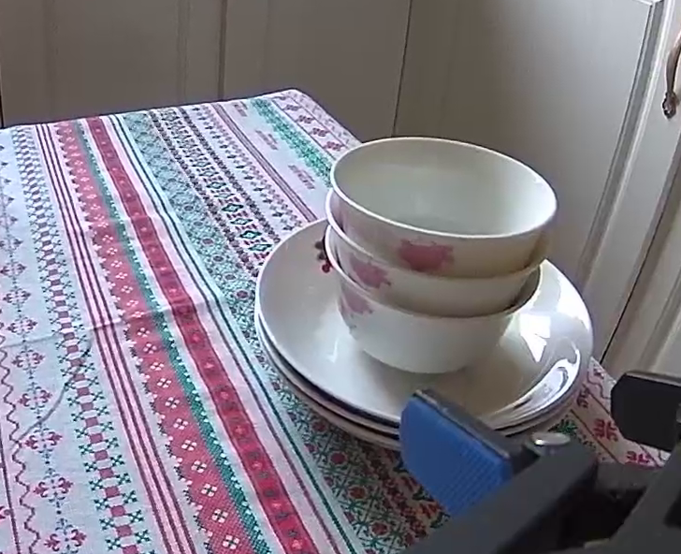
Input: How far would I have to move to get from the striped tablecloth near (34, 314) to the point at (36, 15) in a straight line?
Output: approx. 765 millimetres
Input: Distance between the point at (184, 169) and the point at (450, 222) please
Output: approx. 264 millimetres
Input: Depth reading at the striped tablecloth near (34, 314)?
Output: approx. 381 millimetres
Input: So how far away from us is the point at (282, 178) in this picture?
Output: approx. 552 millimetres
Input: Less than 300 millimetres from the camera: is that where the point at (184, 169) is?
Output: no
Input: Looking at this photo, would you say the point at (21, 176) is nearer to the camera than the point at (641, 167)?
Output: yes
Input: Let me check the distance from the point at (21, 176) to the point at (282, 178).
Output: approx. 210 millimetres
